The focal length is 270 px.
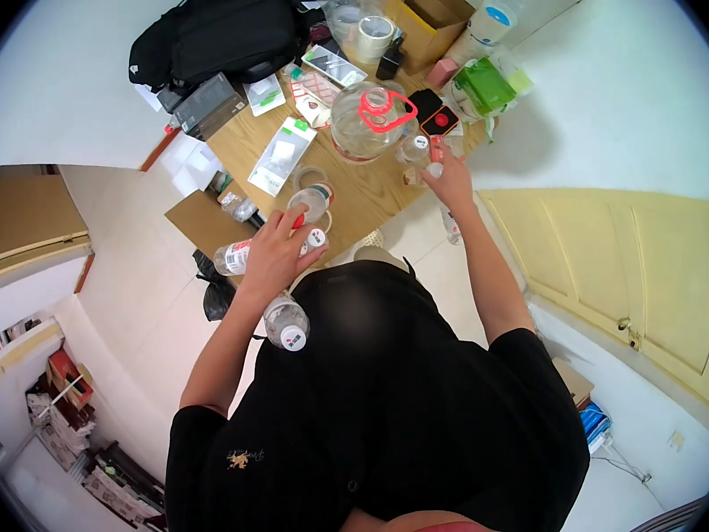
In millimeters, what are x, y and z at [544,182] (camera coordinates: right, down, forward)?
(760, -339, 853)

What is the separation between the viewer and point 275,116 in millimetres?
691

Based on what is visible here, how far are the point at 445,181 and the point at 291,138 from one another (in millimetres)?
432

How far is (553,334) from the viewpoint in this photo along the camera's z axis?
1401mm

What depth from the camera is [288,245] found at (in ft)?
1.227

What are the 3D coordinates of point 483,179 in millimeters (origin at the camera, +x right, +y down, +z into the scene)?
(680, -464, 1269)

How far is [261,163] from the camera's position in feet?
2.261

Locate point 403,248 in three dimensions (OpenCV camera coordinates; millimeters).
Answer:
(282, -100, 1534)

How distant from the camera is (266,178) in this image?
0.697m

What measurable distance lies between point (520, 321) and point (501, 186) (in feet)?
3.463

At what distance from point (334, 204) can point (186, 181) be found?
1.009 metres

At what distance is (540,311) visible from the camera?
1.517 metres

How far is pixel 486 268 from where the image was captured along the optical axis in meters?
0.424

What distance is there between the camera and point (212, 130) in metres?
0.680

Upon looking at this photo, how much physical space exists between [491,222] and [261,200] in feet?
4.730

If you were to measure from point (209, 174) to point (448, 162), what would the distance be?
1090 mm

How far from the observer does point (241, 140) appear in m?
0.689
